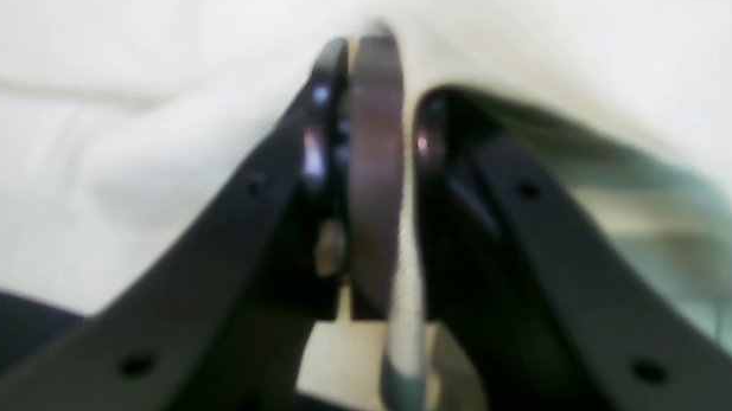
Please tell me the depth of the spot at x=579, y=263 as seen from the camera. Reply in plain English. In this image, the depth of the spot at x=579, y=263 is roughly 72 millimeters.
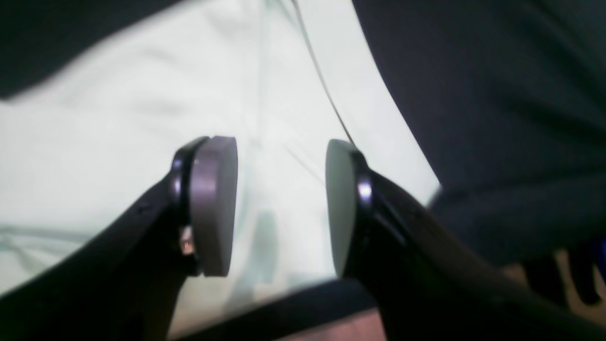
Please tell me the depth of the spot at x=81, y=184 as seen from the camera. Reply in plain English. In this image, the depth of the spot at x=81, y=184 is roughly 212 millimeters.
